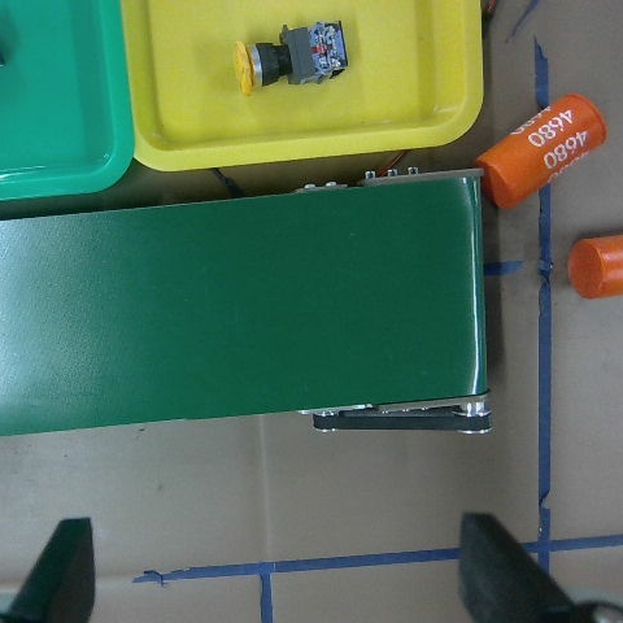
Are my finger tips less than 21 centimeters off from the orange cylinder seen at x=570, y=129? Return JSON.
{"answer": false}
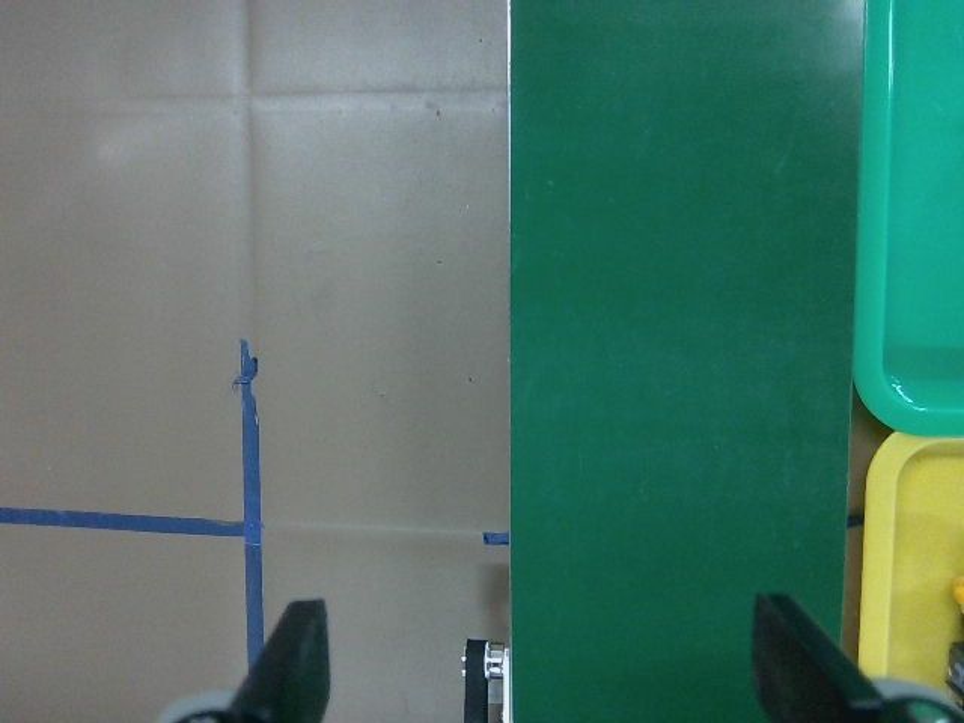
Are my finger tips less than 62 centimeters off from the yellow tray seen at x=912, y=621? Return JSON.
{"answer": true}
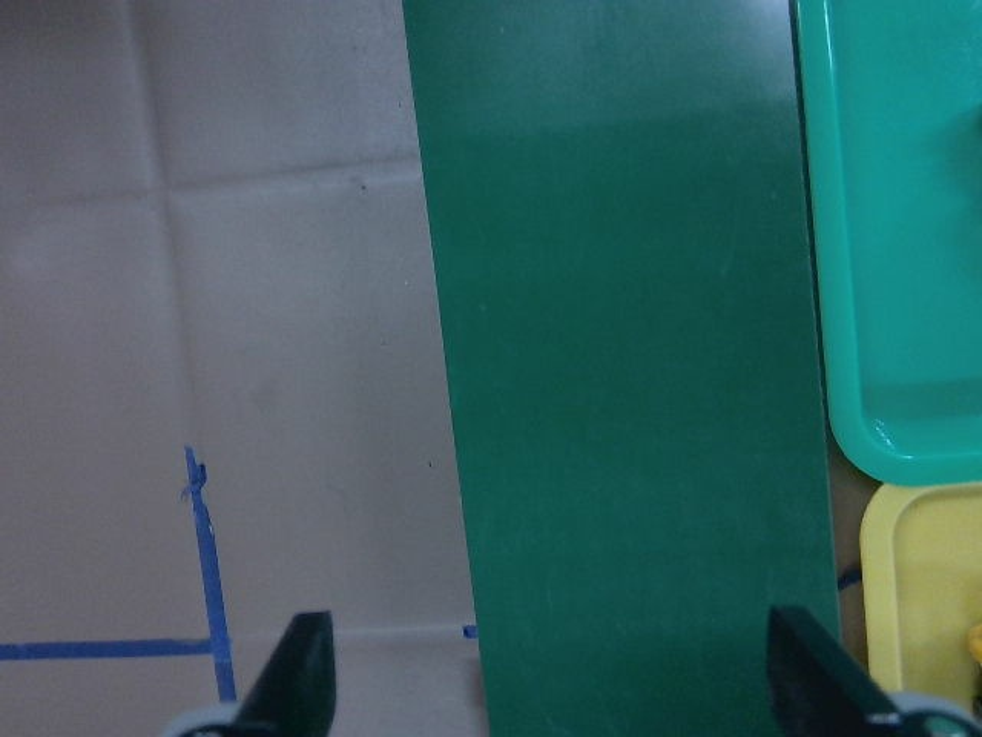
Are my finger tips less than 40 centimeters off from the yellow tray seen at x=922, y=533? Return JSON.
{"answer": true}
